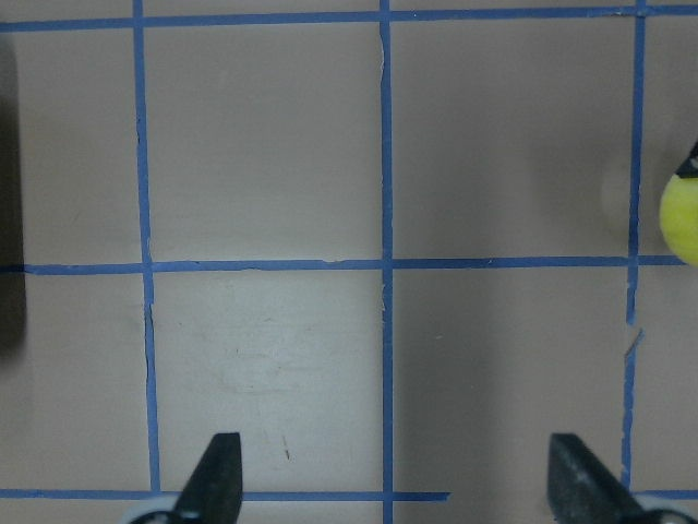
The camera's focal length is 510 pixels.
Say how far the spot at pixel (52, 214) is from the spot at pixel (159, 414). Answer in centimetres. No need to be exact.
Around 23 centimetres, point to point.

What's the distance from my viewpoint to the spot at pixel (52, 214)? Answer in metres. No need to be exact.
Looks like 0.51 metres.

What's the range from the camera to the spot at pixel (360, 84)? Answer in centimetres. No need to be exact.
49 centimetres or so.

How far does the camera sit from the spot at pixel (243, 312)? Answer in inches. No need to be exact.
Somewhere near 20 inches.

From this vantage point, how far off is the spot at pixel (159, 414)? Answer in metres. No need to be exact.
Somewhere near 0.52 metres.

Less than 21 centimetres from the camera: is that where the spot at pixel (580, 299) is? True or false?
False

